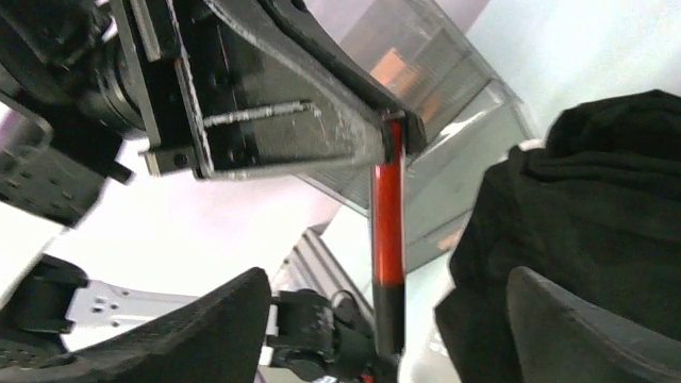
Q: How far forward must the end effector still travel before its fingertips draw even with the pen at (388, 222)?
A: Approx. 2.7 centimeters.
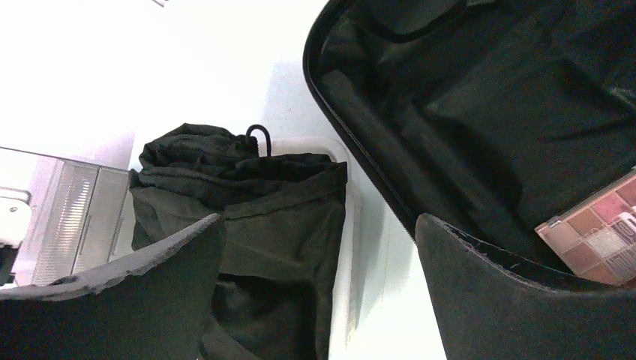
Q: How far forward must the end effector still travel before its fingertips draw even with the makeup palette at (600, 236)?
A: Approx. 4.2 centimeters.
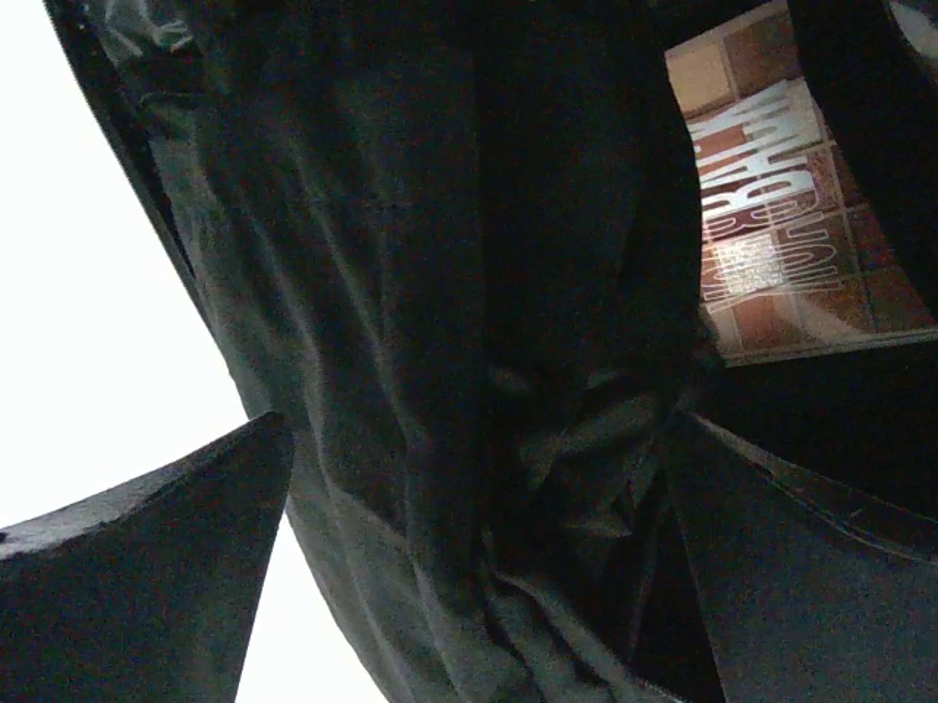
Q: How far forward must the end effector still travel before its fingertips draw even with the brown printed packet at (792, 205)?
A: Approx. 6.7 centimeters.
